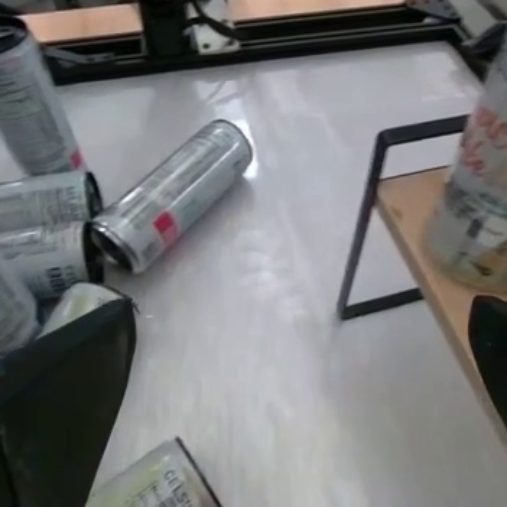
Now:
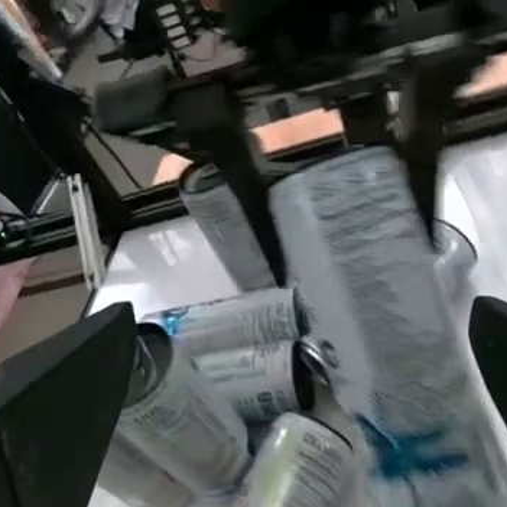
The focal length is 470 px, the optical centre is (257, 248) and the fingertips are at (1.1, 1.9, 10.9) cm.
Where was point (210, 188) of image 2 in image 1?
out of view
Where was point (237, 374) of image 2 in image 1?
[24, 252]
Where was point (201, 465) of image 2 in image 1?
out of view
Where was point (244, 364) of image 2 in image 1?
[32, 242]
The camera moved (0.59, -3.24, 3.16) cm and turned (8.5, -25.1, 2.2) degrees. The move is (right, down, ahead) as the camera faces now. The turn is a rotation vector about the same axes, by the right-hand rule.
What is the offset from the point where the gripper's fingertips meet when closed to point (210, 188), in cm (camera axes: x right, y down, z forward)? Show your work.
Match in image 1: out of view, so can't triangulate
Estimated depth ≈ 35.7 cm
Right of the camera = (x - centre x) · depth / focal length = (210 - 257) · 35.7 / 470 = -3.6 cm
Down from the camera = (y - centre y) · depth / focal length = (188 - 248) · 35.7 / 470 = -4.6 cm
Offset = (right, down, depth) - fingertips = (-3.6, -4.6, 35.7) - (1.1, 1.9, 10.9) = (-4.7, -6.5, 24.8) cm
If I closed now, would that point be between the fingertips? no
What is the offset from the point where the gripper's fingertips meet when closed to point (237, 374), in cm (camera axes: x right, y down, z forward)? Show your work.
Match in image 1: (24, 252)
Lens distortion: small
With the camera's turn undone = (24, 252) rotated by (-8.5, 25.1, -2.2) degrees = (247, 324)
Disparity in y = 324 - 374 = -50 px
Pixels from centre = 324 - 248 = 76 px
Depth = (focal length · move down - pixels from centre · move ahead) / disparity = (470 · (-3.24) - 76 · 3.16) / (-50) = (-1522.8 - 240.16) / (-50) = -1762.96 / (-50) = 35.3 cm
Right of the camera = (x - centre x) · depth / focal length = (237 - 257) · 35.3 / 470 = -1.5 cm
Down from the camera = (y - centre y) · depth / focal length = (374 - 248) · 35.3 / 470 = 9.5 cm
Offset = (right, down, depth) - fingertips = (-1.5, 9.5, 35.3) - (1.1, 1.9, 10.9) = (-2.6, 7.6, 24.4) cm
If I closed now, would that point be between the fingertips? no
